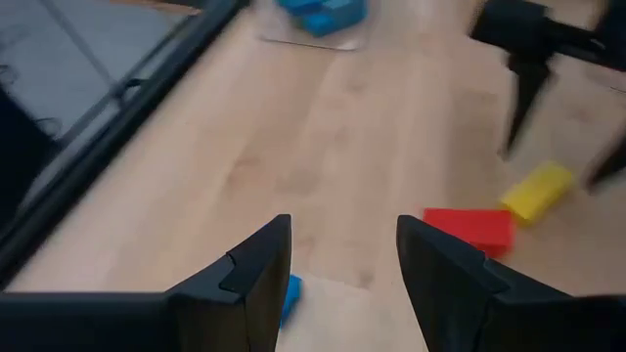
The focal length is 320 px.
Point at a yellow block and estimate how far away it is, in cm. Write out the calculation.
Location: (531, 197)
Edges: (526, 178), (552, 205)
Apparent size = √((552 − 526)² + (205 − 178)²) = 37 px
Physical size ≈ 2.9 cm
Depth = focal length × physical size ÷ apparent size = 320 × 2.9 ÷ 37 = 25.1 cm
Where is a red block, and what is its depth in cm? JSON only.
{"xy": [483, 228], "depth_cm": 23.1}
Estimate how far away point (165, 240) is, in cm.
24.8
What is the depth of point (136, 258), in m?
0.240
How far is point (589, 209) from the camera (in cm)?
26.1
